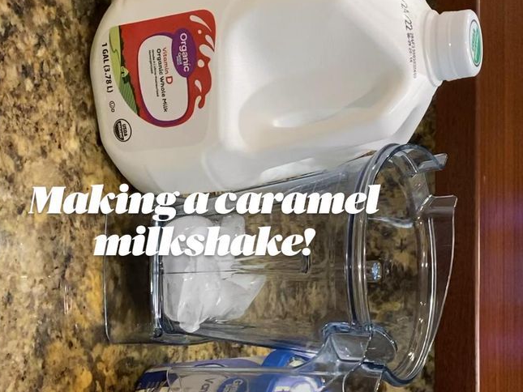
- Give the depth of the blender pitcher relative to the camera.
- Around 28.1 inches
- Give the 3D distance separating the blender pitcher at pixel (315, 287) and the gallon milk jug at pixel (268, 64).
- Around 6.2 inches
